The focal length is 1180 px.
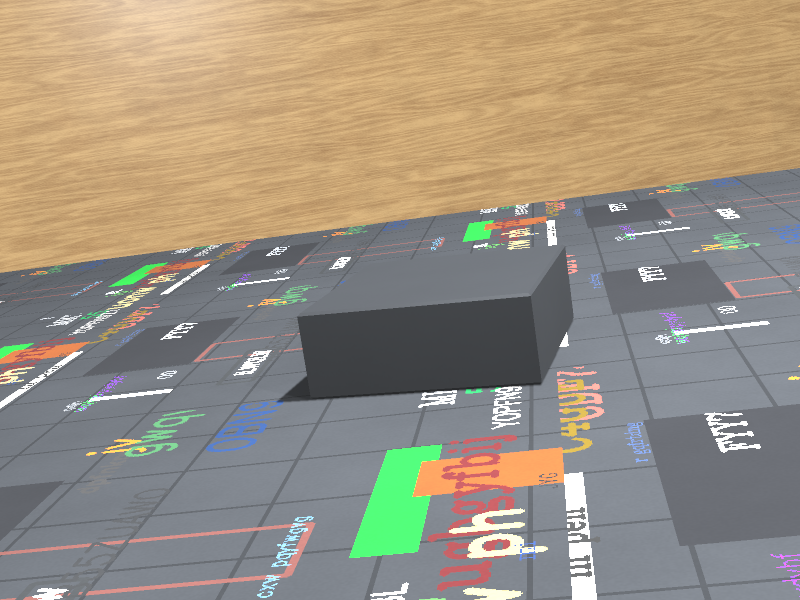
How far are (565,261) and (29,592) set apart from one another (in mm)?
207

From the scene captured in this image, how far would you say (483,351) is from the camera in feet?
1.05

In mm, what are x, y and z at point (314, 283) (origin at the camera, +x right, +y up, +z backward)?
(-38, 7, -528)

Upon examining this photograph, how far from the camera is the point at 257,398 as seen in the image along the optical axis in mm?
349

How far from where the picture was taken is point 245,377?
1.236ft

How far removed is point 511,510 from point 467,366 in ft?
0.30

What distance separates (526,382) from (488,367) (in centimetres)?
1.1

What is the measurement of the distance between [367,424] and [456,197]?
238.0 centimetres

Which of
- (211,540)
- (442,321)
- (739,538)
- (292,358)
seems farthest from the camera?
(292,358)

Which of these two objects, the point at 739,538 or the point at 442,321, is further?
the point at 442,321

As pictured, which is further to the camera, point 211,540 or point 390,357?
point 390,357

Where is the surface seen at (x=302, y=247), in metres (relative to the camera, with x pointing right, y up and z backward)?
(-0.053, 0.029, -0.645)

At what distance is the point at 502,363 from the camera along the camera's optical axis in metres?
0.32

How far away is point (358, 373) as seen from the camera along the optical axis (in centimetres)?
33.3

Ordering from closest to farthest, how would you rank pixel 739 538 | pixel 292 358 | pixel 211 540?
pixel 739 538, pixel 211 540, pixel 292 358

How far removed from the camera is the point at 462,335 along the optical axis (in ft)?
1.06

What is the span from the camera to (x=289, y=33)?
8.282 feet

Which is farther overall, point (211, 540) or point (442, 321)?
point (442, 321)

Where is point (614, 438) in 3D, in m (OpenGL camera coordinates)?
(0.049, -0.032, -0.269)

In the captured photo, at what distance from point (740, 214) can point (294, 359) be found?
250mm

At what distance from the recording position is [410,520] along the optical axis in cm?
23.9

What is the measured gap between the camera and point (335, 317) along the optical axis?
0.33 metres

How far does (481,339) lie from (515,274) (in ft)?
0.10
